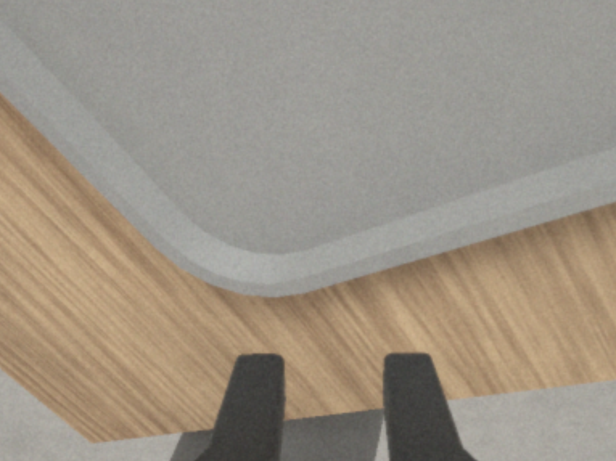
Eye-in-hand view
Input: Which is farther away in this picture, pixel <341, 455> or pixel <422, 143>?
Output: I think pixel <341, 455>.
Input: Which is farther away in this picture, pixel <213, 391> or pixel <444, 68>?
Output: I think pixel <213, 391>.
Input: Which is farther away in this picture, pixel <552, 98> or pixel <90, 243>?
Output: I think pixel <90, 243>.
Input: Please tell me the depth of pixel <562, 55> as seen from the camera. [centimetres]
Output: 12.3 cm from the camera.
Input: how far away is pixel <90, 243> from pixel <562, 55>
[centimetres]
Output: Looks like 14.1 cm.
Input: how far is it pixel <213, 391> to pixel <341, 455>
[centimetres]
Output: ~7.8 cm
